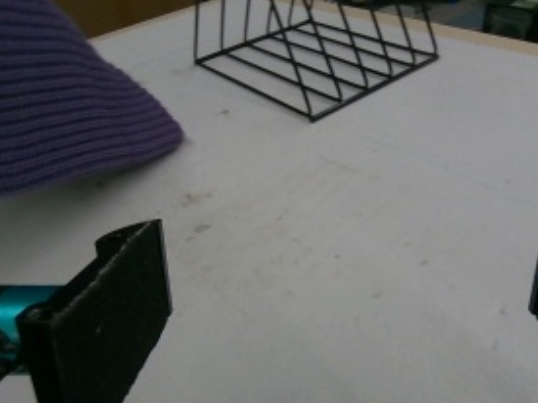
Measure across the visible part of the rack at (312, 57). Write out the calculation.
Real span ≈ 25.8 cm
Edges: (194, 54), (437, 54)
Span in pixels = 437 - 194 = 243 px
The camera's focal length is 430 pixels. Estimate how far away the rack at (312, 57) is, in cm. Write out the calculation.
Distance from the camera = focal length · real span / span in pixels = 430 · 25.8 / 243 = 45.7 cm
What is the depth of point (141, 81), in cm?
42.8
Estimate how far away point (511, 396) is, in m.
0.163
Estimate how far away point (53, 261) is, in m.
0.242
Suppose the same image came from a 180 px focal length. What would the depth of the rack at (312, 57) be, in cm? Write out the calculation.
Distance from the camera = focal length · real span / span in pixels = 180 · 25.8 / 243 = 19.1 cm
